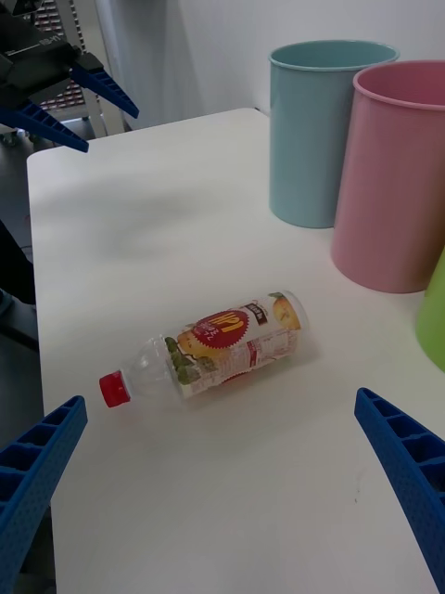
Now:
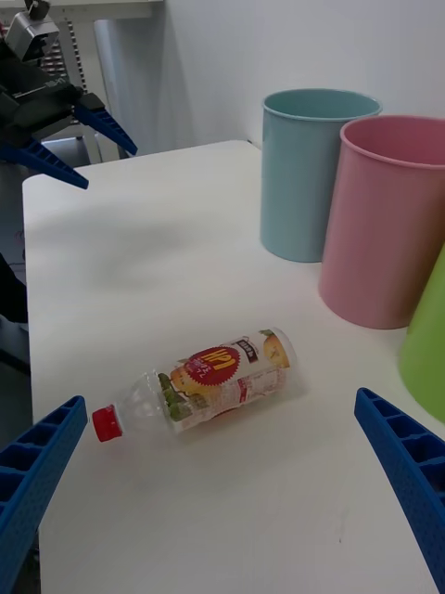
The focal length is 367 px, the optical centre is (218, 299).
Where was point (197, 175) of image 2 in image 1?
[204, 144]
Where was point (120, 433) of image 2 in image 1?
[127, 399]
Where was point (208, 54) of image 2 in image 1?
[213, 17]
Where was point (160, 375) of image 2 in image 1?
[167, 339]
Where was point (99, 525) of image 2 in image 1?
[109, 488]
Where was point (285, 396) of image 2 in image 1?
[296, 361]
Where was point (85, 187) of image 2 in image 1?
[86, 150]
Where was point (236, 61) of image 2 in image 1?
[243, 23]
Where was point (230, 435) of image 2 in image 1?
[240, 400]
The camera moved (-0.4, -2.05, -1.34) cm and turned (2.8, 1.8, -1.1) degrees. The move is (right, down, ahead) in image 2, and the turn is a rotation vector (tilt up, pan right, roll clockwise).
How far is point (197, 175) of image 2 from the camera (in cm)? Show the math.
Same point in image 1: (204, 144)
Lens distortion: small
Corrected for the turn = (204, 144) rotated by (-2.8, -1.8, 1.1) degrees = (196, 164)
Disparity in y = 164 - 175 = -11 px
Pixels from centre = 164 - 299 = -135 px
Depth = (focal length * move down - pixels from centre * move ahead) / disparity = (367 * (-2.05) - (-135) * (-1.34)) / (-11) = (-752.35 - 180.9) / (-11) = -933.25 / (-11) = 84.8 cm
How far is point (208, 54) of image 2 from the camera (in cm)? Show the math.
Same point in image 1: (213, 17)
Lens distortion: too large to triangulate
Depth by eye ~ 111.1 cm
